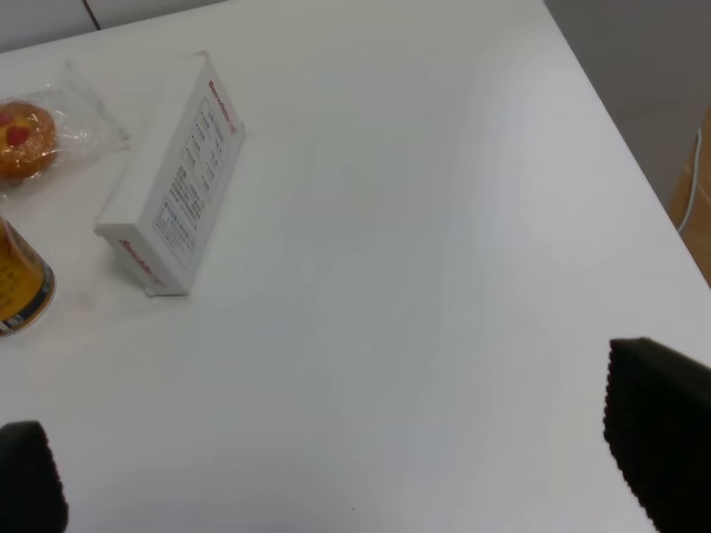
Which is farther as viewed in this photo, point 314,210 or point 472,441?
point 314,210

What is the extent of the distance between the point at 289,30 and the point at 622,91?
1.565ft

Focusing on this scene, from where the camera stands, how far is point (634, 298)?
0.397 m

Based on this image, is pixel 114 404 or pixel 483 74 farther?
pixel 483 74

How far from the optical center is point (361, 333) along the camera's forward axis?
408 millimetres

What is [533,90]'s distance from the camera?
0.521m

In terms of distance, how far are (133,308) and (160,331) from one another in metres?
0.029

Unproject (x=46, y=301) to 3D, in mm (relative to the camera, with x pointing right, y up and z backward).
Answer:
(-206, -21, -454)

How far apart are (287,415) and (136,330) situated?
0.123 m

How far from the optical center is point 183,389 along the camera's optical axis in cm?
40.2

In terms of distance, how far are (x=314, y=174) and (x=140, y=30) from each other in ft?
0.926

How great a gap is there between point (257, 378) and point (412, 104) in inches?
10.15

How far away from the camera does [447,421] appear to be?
36.6 cm

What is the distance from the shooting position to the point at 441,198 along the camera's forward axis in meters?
0.467

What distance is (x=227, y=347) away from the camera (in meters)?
0.416

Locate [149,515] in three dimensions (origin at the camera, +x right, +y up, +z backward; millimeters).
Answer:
(-108, -130, -358)

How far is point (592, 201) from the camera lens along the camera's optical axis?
44.6 cm

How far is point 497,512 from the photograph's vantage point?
33.3cm

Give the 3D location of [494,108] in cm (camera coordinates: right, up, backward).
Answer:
(10.9, 12.5, -51.6)

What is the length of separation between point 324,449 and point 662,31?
2.266ft

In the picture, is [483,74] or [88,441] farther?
[483,74]
